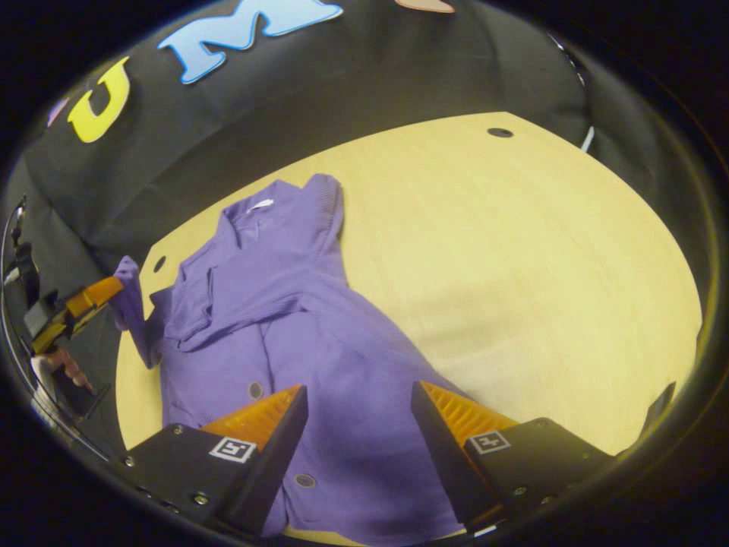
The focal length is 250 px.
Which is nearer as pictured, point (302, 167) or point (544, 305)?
point (544, 305)

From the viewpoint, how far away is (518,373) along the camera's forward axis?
16.1 centimetres

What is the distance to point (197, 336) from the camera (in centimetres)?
28.5

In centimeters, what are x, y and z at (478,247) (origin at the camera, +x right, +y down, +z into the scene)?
(12.5, -3.3, 24.5)

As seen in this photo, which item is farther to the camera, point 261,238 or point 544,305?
point 261,238

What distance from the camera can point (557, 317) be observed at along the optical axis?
172 millimetres

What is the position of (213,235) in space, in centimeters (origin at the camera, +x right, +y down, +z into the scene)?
(-33.0, -9.8, 45.5)

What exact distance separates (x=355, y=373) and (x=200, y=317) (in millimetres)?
264

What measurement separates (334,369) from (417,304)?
10.7 cm

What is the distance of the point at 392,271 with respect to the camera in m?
0.268

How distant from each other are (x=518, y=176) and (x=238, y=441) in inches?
16.89

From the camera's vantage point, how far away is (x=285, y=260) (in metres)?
0.300

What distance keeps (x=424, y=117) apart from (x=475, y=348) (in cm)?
57.0

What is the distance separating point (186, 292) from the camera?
34.6 cm

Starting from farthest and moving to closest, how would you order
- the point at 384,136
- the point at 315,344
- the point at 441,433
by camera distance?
1. the point at 384,136
2. the point at 315,344
3. the point at 441,433

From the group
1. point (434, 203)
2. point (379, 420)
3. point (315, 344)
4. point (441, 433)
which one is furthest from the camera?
point (434, 203)

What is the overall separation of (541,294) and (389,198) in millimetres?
249

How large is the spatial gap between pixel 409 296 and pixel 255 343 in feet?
0.605

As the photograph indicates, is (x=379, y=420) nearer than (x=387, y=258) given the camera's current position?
Yes

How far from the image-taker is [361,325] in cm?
21.6

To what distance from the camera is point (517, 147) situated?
329 mm

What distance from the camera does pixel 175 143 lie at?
1.089 feet

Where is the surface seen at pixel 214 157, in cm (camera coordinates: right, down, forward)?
(-32.9, -29.7, 40.7)
